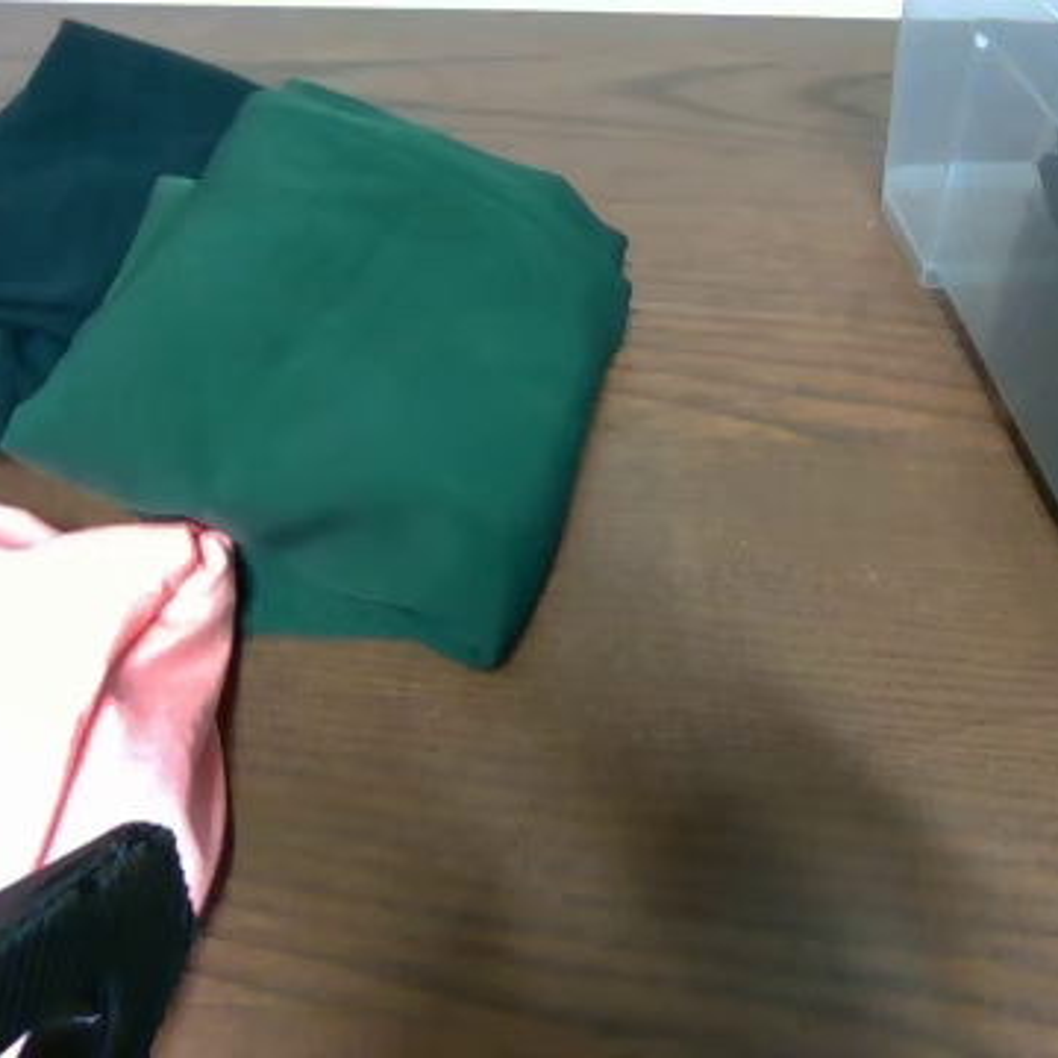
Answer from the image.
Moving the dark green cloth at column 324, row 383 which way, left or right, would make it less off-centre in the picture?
right

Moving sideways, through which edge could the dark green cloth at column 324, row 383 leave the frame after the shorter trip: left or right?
left

